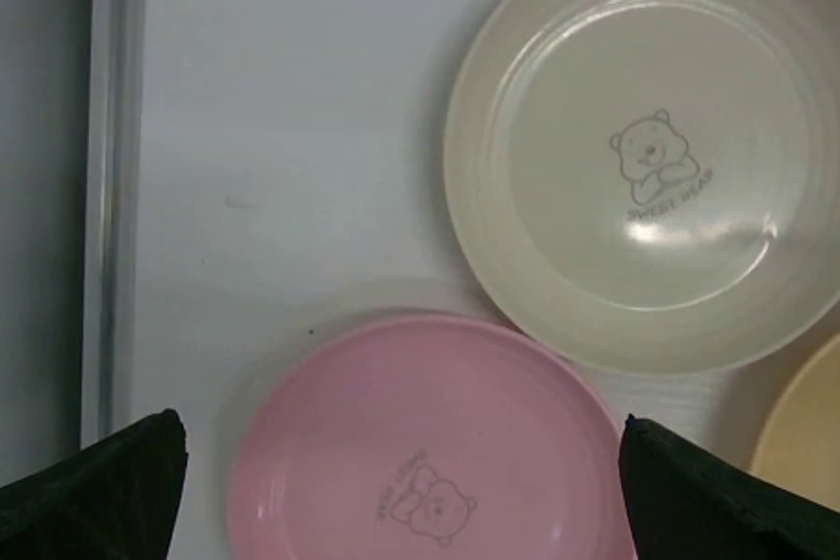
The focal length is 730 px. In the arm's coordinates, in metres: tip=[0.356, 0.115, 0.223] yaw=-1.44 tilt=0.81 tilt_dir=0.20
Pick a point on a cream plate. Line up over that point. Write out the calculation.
Cream plate: pixel (674, 136)
Going straight down, the gripper lands at: (453, 352)
Gap right in the picture ≈ 0.104 m
Gap up in the picture ≈ 0.101 m
Picture right, in the arm's axes = (cos(yaw), sin(yaw)) = (cos(-1.44), sin(-1.44)) = (0.130, -0.991)
Picture up, in the arm's axes = (-sin(yaw), cos(yaw)) = (0.991, 0.130)
Move = gap right × picture right + gap up × picture up = 0.104 × (0.130, -0.991) + 0.101 × (0.991, 0.130) = (0.114, -0.090) m
Goal = tip + move = (0.356, 0.115) + (0.114, -0.090) = (0.470, 0.025) m
Length of the move = √(0.114² + (-0.090)²) = 0.145 m
Lined up to begin with (within 0.02 m)? 0.145 ≥ 0.02, so no
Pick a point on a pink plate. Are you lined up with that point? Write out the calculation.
Pink plate: pixel (429, 534)
Going straight down, the gripper lands at: (453, 352)
Gap right in the picture ≈ -0.012 m
Gap up in the picture ≈ -0.093 m
Picture right, in the arm's axes = (cos(yaw), sin(yaw)) = (cos(-1.44), sin(-1.44)) = (0.130, -0.991)
Picture up, in the arm's axes = (-sin(yaw), cos(yaw)) = (0.991, 0.130)
Move = gap right × picture right + gap up × picture up = -0.012 × (0.130, -0.991) + (-0.093) × (0.991, 0.130) = (-0.094, 0.000) m
Goal = tip + move = (0.356, 0.115) + (-0.094, 0.000) = (0.262, 0.115) m
Length of the move = √((-0.094)² + 0.000²) = 0.094 m
Lined up (within 0.02 m)? 0.094 ≥ 0.02, so no
